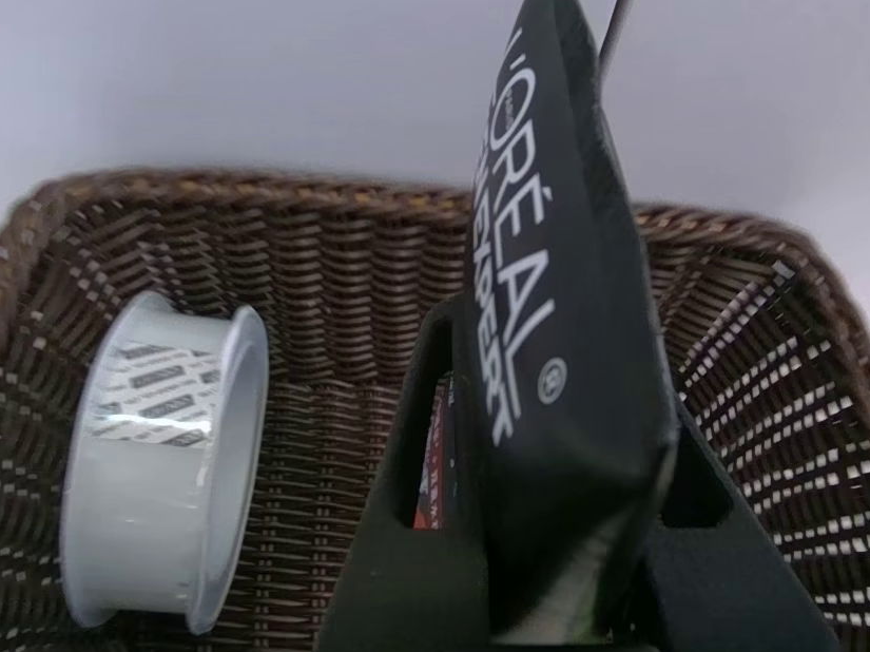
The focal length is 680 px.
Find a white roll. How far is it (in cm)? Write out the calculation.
Pixel: (159, 462)
Endpoints: (140, 611), (185, 315)
Size in the image = √((185 - 140)² + (611 - 315)²) = 299 px
True size ≈ 8.8 cm
Distance = focal length · true size / size in the image = 680 · 8.8 / 299 = 20.0 cm
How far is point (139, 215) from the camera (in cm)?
24.3
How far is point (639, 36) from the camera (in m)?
0.206
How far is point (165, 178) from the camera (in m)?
0.242
